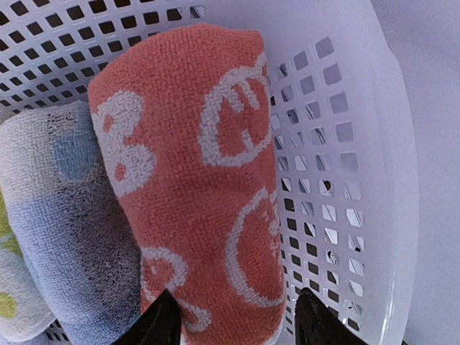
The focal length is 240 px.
> In camera-relative terms, what left/right, up/down and forward/back movement carries the white plastic basket near x=342, y=125 to the position of the orange towel near x=180, y=106?
5.4 centimetres left, 0.5 centimetres up, 0.2 centimetres back.
> Determine whether the light blue towel near x=69, y=224 is down or up from the white plastic basket near x=342, y=125 in the image.
Down.
> Is the claw left of the light blue towel near x=69, y=224?
No.
